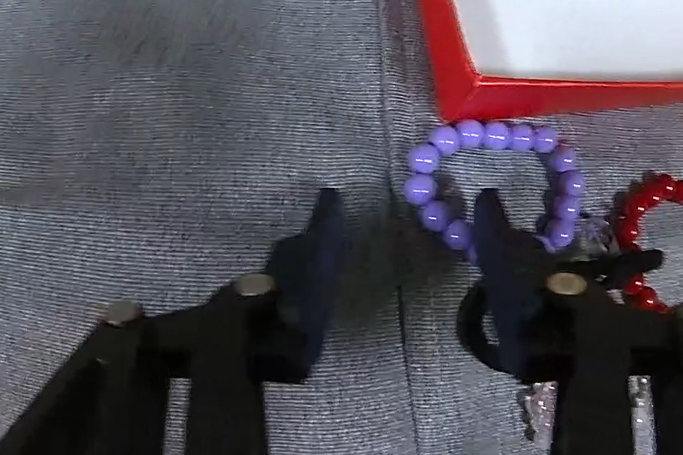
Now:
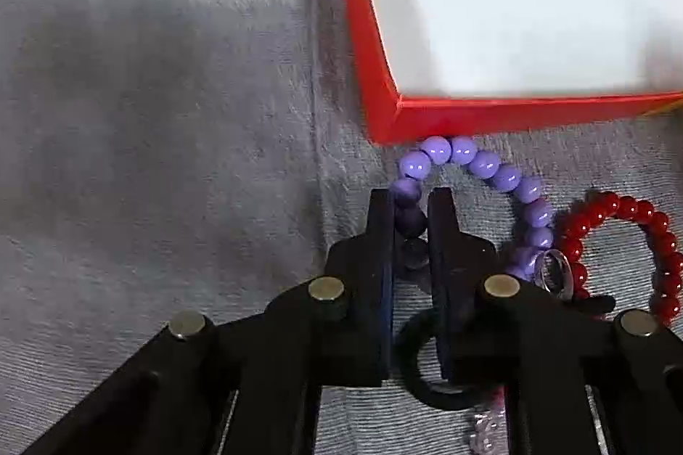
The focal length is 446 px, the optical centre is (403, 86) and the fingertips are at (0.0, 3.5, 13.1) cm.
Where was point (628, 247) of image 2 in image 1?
[680, 230]
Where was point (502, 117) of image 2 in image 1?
[571, 98]
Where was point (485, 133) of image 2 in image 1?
[552, 113]
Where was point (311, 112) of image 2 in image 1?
[380, 87]
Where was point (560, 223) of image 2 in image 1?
[619, 203]
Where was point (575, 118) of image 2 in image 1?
[637, 102]
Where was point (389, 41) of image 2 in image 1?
[458, 17]
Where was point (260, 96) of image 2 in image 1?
[328, 71]
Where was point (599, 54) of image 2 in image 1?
[658, 39]
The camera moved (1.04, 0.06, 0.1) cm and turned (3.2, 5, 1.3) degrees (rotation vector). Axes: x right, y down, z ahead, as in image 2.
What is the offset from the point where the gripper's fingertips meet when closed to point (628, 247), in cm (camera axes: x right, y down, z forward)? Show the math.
Same point in image 1: (680, 230)
Lens distortion: too large to triangulate
Depth: about 14.7 cm
Right of the camera: about 8.6 cm
Down from the camera: about 6.1 cm
Offset = (right, down, depth) - fingertips = (8.6, 6.1, 14.7) - (0.0, 3.5, 13.1) = (8.6, 2.6, 1.6) cm
Between the fingers? no
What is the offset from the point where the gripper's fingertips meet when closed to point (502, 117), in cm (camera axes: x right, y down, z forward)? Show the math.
Same point in image 1: (571, 98)
Lens distortion: too large to triangulate
Depth: about 13.8 cm
Right of the camera = (x - centre x) * depth / focal length = (502 - 403) * 13.8 / 446 = 3.1 cm
Down from the camera = (y - centre y) * depth / focal length = (117 - 86) * 13.8 / 446 = 1.0 cm
Offset = (right, down, depth) - fingertips = (3.1, 1.0, 13.8) - (0.0, 3.5, 13.1) = (3.1, -2.5, 0.7) cm
Between the fingers? no
